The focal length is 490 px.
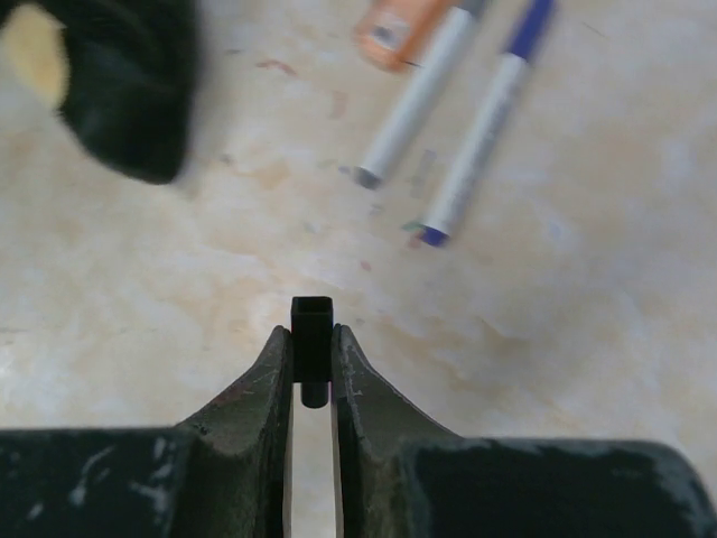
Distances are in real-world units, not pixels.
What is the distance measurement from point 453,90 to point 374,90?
0.04 metres

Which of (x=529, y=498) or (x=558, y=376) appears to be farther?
(x=558, y=376)

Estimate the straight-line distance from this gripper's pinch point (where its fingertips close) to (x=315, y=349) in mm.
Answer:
9

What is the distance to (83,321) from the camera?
265mm

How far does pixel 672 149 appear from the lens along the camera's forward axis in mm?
222

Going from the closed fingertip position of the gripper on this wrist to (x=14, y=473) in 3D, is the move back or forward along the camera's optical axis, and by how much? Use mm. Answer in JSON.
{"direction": "back", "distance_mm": 117}

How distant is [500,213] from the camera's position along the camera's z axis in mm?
233

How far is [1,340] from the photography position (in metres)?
0.27

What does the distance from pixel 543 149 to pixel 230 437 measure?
0.683 ft

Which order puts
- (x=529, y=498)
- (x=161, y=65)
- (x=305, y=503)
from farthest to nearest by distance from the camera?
1. (x=305, y=503)
2. (x=161, y=65)
3. (x=529, y=498)

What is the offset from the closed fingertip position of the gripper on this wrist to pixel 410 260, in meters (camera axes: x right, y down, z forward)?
(0.038, -0.026, 0.090)

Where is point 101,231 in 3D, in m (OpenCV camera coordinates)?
(-0.146, -0.021, 0.265)

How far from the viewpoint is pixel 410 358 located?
237mm

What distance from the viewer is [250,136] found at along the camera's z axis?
25.3 centimetres

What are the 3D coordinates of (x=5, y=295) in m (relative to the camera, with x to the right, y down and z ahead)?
(-0.211, 0.016, 0.274)

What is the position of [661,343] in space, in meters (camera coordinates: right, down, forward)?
(0.134, 0.033, 0.221)

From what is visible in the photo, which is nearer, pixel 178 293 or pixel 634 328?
pixel 634 328

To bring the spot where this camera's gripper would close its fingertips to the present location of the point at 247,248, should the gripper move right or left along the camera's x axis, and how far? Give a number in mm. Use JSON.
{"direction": "left", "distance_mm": 46}

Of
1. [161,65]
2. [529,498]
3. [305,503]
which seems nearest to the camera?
[529,498]

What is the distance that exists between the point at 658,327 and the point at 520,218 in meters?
0.08

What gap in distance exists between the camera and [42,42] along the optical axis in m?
0.22

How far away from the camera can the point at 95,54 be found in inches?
8.57

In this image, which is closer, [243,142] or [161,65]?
[161,65]

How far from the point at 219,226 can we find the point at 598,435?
0.21m

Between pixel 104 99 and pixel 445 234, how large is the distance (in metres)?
0.17

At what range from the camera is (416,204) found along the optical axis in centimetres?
23.9

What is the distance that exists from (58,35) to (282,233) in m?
0.14
